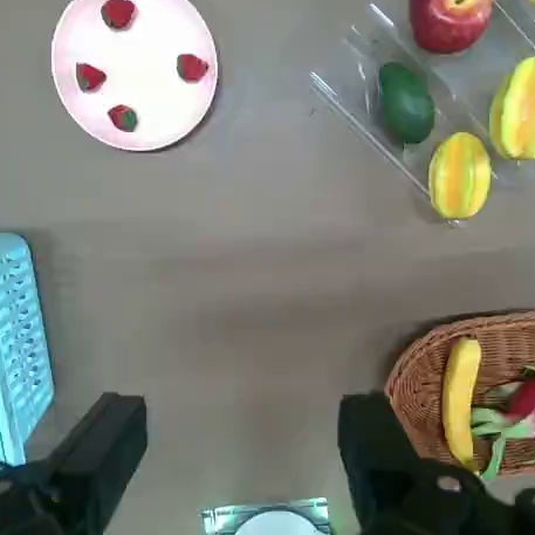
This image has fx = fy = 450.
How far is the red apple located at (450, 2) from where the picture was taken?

41.8 centimeters

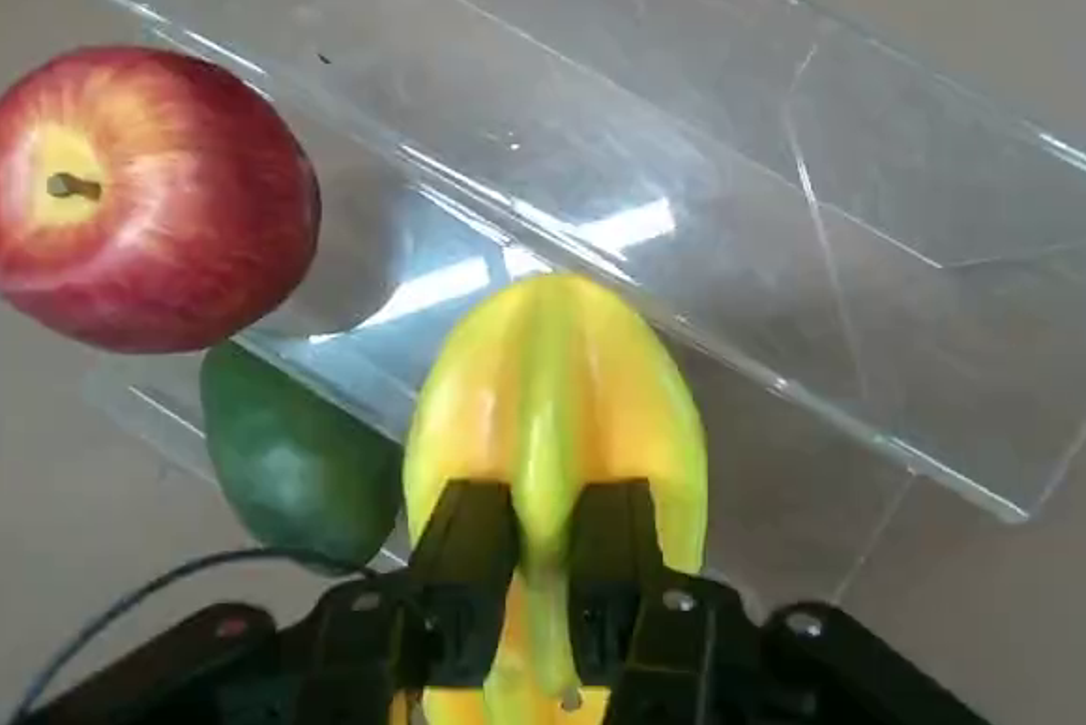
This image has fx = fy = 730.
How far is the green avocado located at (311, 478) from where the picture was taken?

24.0 centimeters

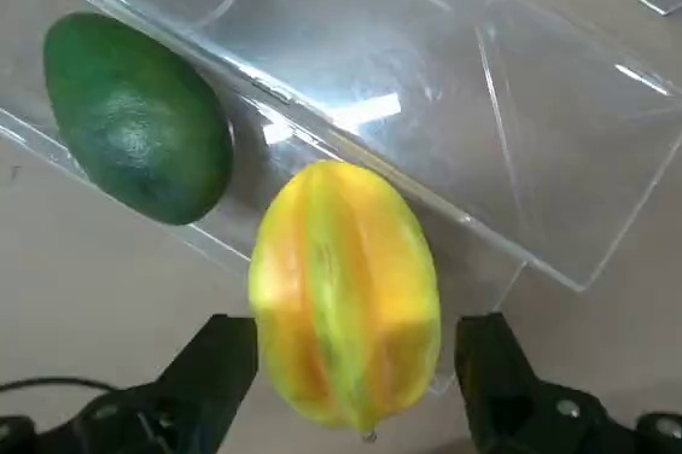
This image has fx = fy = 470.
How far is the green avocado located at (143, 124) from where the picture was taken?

16.4 centimeters

